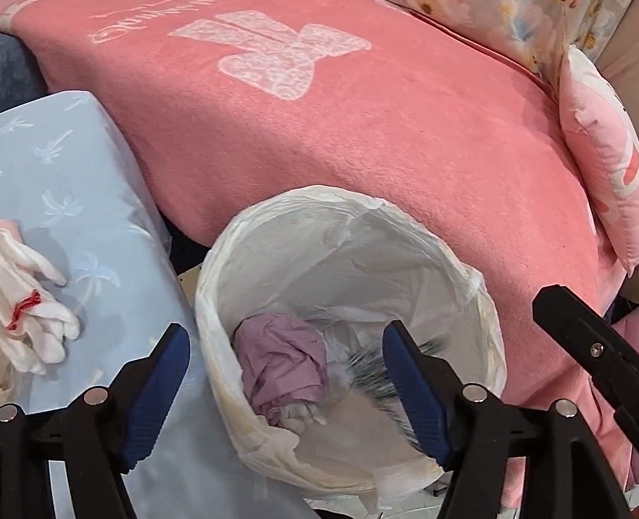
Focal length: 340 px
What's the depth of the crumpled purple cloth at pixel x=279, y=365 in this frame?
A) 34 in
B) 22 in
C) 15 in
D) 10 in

C) 15 in

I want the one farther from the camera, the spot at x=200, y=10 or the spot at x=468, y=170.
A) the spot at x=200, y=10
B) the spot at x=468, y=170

A) the spot at x=200, y=10

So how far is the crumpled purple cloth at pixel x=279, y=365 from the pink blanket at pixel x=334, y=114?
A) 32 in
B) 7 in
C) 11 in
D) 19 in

C) 11 in

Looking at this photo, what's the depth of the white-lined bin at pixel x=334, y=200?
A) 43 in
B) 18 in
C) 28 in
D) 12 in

D) 12 in

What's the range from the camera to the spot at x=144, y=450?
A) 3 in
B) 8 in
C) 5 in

A) 3 in

